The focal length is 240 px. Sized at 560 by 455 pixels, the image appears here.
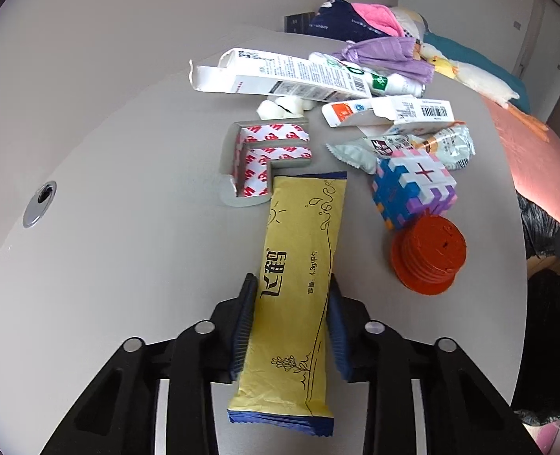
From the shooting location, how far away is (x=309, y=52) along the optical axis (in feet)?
1.131

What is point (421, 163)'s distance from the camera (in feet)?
0.424

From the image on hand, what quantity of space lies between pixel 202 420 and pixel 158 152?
21.5 cm

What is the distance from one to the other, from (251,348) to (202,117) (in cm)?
22.1

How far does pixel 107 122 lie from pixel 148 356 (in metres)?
0.321

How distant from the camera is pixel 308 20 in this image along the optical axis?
1.692 ft

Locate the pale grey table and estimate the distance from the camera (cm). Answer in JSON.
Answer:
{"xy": [132, 253], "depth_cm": 14.3}

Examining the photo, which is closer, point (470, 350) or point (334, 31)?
point (470, 350)

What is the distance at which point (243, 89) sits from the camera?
170 millimetres

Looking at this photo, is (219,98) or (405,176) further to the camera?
(219,98)

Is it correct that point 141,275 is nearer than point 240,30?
Yes

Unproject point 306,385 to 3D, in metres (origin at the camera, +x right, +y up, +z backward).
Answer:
(0.010, -0.065, -0.084)

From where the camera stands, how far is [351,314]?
86 mm

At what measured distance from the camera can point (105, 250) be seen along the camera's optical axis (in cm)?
14.4

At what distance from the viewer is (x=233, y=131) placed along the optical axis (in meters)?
0.154

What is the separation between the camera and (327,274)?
10.8 centimetres

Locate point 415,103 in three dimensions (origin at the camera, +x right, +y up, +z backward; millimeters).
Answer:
(116, 108, -166)
